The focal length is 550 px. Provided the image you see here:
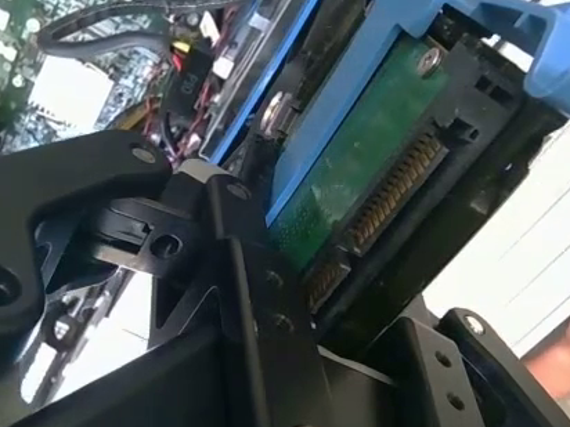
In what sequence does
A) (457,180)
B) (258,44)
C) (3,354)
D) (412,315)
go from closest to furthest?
(3,354)
(457,180)
(412,315)
(258,44)

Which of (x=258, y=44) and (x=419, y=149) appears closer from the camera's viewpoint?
(x=419, y=149)

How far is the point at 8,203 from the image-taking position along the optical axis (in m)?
0.080

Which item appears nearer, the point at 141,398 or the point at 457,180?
the point at 141,398

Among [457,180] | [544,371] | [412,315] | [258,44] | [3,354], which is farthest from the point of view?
[544,371]

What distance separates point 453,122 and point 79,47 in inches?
5.63

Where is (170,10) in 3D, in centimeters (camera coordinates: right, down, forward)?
(-4.7, -8.4, 22.4)

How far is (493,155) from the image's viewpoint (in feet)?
0.299

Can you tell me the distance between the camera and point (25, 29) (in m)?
0.347

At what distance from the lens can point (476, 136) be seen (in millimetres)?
92

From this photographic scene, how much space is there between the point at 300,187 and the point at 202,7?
0.425ft

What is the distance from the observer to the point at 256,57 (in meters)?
0.231

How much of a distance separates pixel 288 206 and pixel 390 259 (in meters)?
0.033

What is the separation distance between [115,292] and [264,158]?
17.1 cm

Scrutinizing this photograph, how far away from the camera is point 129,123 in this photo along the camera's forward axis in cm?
31.5

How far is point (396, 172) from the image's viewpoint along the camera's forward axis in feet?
0.327

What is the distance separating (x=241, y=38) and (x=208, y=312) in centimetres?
21.4

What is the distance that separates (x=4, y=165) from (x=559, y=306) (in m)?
0.495

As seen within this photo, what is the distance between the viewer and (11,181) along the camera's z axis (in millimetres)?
84

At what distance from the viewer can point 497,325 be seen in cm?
49.2

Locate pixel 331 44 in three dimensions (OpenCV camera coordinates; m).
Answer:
(0.013, -0.048, 0.156)

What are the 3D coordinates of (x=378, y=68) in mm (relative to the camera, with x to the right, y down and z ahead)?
(20, -31, 118)

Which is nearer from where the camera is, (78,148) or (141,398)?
(141,398)
